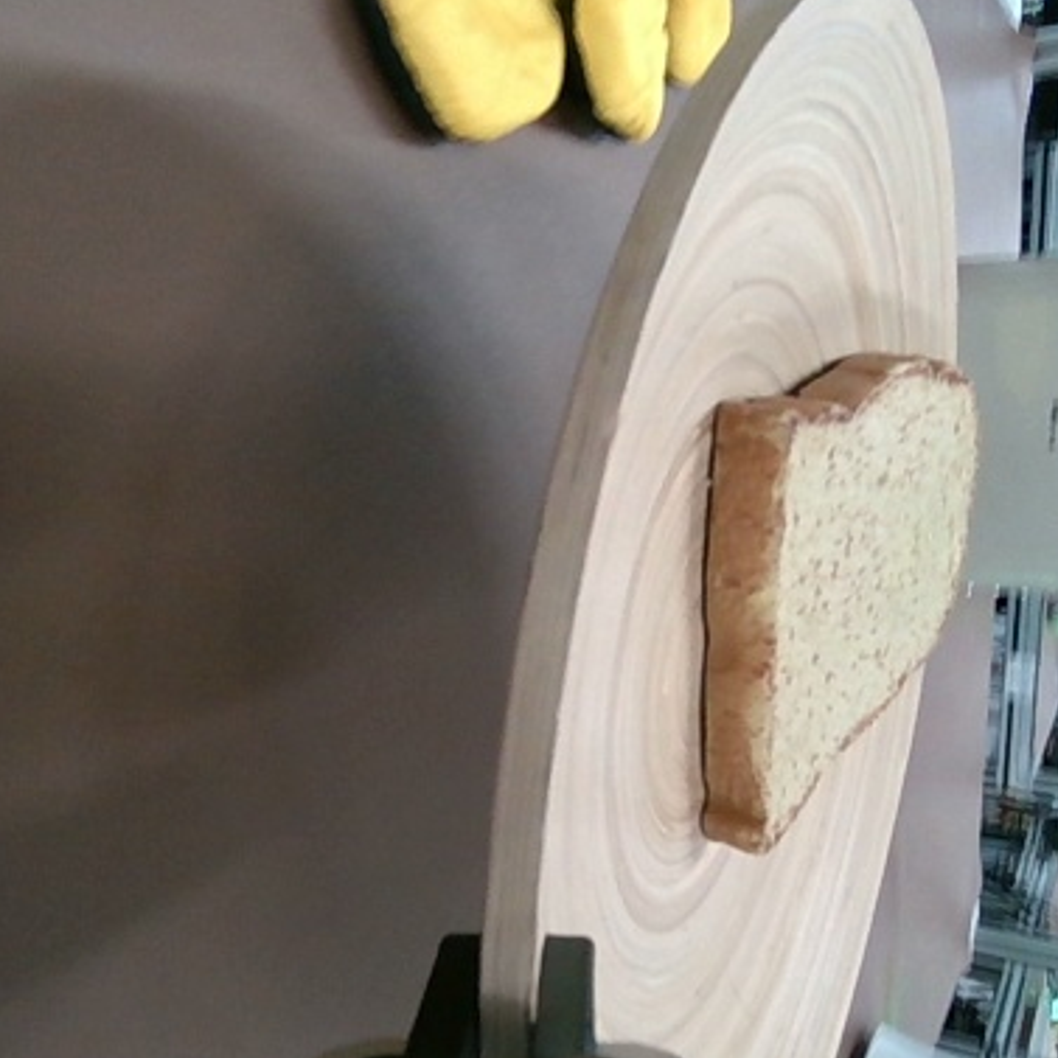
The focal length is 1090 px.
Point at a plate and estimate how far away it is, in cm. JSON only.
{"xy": [773, 256], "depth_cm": 23.2}
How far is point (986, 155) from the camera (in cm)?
110.1
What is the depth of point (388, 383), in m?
0.307
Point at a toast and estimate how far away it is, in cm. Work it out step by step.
Pixel: (843, 576)
Endpoints: (821, 778), (849, 358)
Size in the image = sqrt((849 - 821)**2 + (778 - 358)**2) = 421 px
True size ~ 11.1 cm
Distance from the camera = focal length * true size / size in the image = 1090 * 11.1 / 421 = 28.7 cm
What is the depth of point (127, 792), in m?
0.240
